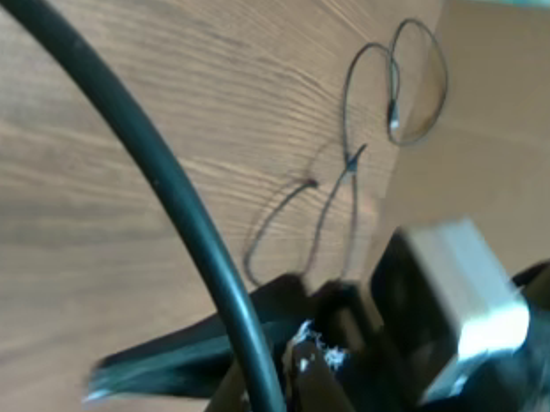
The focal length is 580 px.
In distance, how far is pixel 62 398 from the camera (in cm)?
50.4

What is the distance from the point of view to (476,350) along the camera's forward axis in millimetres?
161

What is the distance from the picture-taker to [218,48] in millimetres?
526

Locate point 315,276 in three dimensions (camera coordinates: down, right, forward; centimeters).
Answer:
(10.3, 6.0, 85.6)

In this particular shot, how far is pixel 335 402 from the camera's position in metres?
0.07

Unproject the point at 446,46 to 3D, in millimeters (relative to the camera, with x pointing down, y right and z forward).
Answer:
(-274, 295, 963)

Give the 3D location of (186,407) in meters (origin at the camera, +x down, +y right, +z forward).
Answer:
(0.228, -0.100, 0.673)

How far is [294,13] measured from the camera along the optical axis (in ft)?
1.99

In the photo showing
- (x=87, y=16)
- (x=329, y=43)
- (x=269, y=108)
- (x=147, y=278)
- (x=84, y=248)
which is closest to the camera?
(x=87, y=16)

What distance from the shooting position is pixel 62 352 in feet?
1.60

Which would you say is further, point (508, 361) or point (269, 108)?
point (269, 108)

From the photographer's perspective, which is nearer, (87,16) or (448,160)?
(87,16)

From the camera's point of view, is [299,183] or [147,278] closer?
[147,278]

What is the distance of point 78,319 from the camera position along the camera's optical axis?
1.608ft

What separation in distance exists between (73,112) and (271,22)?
24.7 cm

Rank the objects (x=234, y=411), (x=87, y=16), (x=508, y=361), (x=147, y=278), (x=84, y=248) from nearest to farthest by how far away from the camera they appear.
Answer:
(x=234, y=411) → (x=508, y=361) → (x=87, y=16) → (x=84, y=248) → (x=147, y=278)

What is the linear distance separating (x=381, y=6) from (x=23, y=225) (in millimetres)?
565

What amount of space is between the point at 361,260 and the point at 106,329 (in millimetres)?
554

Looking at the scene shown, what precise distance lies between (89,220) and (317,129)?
350 mm

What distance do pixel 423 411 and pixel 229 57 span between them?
415 mm

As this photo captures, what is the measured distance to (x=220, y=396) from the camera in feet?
0.24

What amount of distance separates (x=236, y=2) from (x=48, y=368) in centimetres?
35.7

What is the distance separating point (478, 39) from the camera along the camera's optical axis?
3.081ft
